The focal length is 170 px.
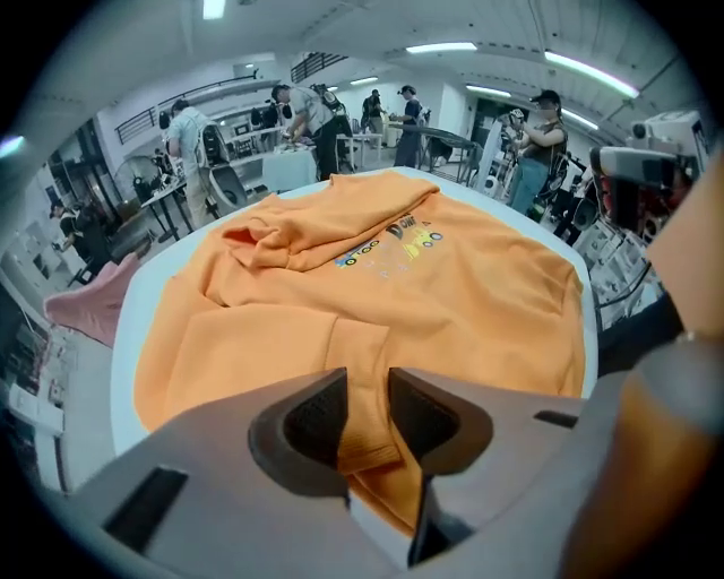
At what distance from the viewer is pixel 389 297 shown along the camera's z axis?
0.141 m

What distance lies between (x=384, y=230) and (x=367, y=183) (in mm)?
181

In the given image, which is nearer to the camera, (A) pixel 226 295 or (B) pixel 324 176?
(A) pixel 226 295

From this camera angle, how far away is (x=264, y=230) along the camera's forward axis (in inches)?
5.94

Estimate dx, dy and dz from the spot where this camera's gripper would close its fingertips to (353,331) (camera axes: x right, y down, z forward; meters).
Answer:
(-0.016, -0.020, 0.010)

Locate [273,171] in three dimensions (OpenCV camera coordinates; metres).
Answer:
(-1.168, -1.458, 1.779)

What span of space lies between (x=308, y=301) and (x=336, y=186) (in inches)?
11.30

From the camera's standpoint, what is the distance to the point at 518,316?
0.406ft

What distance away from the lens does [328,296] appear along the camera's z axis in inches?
5.40

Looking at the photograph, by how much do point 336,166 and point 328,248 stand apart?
2409 millimetres

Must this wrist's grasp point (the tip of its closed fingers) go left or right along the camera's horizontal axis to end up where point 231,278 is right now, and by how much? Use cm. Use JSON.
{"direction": "left", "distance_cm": 13.6}

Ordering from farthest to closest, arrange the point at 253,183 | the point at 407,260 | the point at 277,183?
the point at 253,183 > the point at 277,183 > the point at 407,260

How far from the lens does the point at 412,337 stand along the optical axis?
120mm

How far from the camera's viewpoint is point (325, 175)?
2015mm

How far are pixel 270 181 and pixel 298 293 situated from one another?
2490 mm

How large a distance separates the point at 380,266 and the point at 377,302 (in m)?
0.053

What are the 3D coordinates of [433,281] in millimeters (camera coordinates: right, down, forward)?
(69, -5, 165)

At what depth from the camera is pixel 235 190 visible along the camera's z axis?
49.31 inches

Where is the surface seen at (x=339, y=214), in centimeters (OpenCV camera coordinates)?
(-3.1, -8.8, 19.9)

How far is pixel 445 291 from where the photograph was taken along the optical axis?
154 mm

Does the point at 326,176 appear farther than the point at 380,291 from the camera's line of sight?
Yes

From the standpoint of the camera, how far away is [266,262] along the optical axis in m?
0.150

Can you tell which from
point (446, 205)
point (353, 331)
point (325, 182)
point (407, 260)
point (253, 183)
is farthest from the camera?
point (253, 183)

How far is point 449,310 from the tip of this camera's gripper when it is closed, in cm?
7.7

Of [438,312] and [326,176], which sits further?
[326,176]

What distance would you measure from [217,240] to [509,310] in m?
0.331
